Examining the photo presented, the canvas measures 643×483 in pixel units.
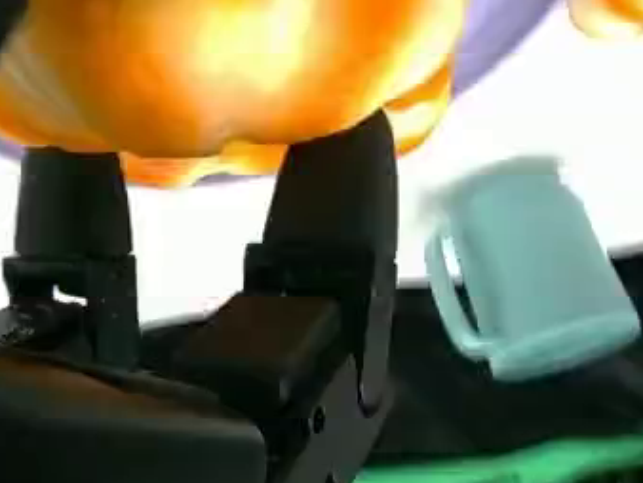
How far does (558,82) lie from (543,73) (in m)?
0.01

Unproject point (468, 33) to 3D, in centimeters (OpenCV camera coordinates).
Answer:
(4.9, -7.0, 25.2)

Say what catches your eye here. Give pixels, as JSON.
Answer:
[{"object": "bread", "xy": [244, 8]}]

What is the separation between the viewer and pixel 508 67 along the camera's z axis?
306mm

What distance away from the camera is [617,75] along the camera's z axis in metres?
0.34

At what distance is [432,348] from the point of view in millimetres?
847

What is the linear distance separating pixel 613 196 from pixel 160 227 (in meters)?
0.28

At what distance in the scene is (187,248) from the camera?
0.40m

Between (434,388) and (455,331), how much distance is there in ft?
1.56

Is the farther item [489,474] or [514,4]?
[489,474]

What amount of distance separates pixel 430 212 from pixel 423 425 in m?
0.45

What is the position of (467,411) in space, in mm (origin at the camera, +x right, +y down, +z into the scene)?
(160, 189, 836)

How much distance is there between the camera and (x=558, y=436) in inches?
33.86

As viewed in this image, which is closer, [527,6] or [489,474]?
[527,6]

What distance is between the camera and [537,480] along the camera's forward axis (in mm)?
1028

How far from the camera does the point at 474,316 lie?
0.41 metres

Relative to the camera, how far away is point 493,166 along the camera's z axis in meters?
0.39
